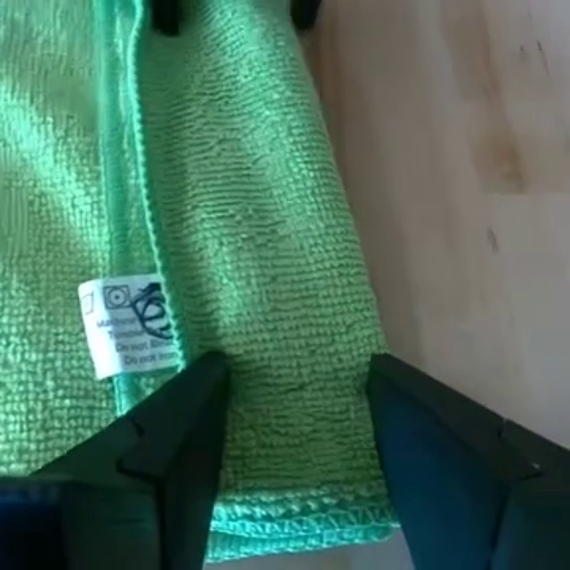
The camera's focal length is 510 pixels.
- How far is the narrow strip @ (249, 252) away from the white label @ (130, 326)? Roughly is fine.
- The distance from the narrow strip to the white label is 3 centimeters.
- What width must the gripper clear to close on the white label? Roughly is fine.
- The breadth of the white label is about 2 centimeters.
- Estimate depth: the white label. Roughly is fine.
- Seen from the camera, the white label lies at a depth of 11 centimeters.
